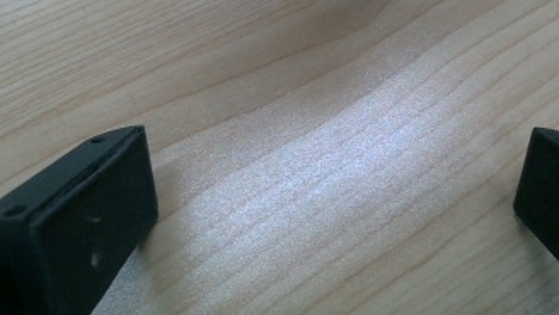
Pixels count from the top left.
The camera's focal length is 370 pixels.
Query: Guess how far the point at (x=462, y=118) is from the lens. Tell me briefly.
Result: I'd say 10.3 cm.
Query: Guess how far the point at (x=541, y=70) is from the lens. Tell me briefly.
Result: I'd say 10.6 cm.
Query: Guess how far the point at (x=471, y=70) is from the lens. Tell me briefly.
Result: I'd say 10.8 cm.
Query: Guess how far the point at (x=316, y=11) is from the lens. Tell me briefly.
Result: I'd say 12.0 cm.
